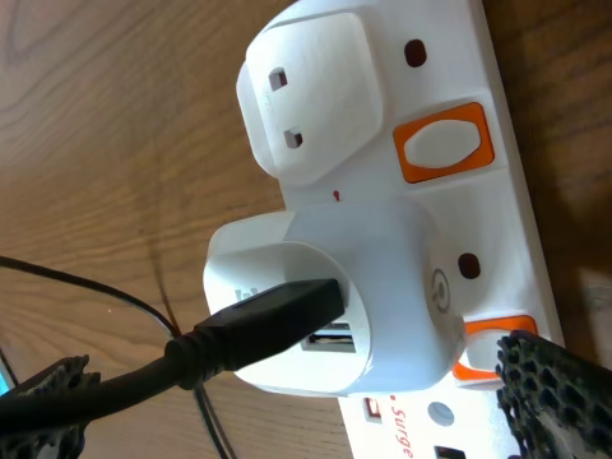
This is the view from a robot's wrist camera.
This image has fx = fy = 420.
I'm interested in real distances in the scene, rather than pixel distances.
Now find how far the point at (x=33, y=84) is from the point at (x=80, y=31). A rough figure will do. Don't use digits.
Eight centimetres.
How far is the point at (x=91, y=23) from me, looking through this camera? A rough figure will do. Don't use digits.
Twenty-two centimetres.
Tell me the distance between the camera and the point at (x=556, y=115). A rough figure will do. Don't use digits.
Eleven centimetres.
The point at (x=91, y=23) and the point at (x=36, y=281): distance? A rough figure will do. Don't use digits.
Twenty-four centimetres.
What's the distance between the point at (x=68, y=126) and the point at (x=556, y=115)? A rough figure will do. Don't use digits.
Twenty-seven centimetres.
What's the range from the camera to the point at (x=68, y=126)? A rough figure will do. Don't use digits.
Twenty-six centimetres.
